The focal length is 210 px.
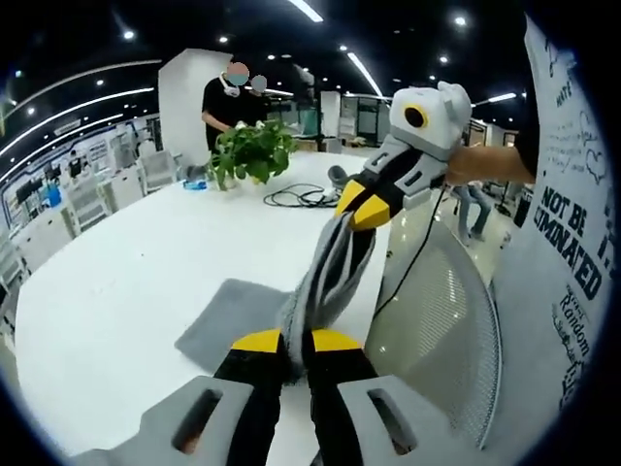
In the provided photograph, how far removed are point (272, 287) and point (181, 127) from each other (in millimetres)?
3463

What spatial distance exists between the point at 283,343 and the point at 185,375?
0.834 ft

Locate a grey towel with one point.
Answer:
(325, 278)

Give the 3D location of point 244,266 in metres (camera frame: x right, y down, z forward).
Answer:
(-0.135, 0.068, 0.447)

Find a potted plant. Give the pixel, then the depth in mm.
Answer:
[249,155], 717 mm

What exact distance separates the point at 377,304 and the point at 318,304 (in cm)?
29.3

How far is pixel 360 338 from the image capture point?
0.973 ft

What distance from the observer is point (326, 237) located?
0.587ft

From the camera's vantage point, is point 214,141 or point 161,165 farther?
point 161,165

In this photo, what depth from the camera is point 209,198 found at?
2.635ft

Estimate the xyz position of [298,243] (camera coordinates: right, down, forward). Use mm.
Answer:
(-15, 18, 528)

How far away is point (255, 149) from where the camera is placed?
0.702 meters

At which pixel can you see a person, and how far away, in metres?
[230, 102], 1.378 metres

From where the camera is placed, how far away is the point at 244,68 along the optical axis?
1.332 meters

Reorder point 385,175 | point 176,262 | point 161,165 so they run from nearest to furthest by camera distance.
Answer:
point 385,175 < point 176,262 < point 161,165

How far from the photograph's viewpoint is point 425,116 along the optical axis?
5.80 inches

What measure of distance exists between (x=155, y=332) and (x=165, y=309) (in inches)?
2.30

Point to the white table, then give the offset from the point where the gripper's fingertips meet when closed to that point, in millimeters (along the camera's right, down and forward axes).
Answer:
[136, 262], offset (-466, 24, 306)

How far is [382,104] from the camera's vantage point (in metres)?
5.073

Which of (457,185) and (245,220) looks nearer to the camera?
(457,185)

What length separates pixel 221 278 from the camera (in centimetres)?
41.0

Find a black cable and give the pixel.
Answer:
[301, 197]
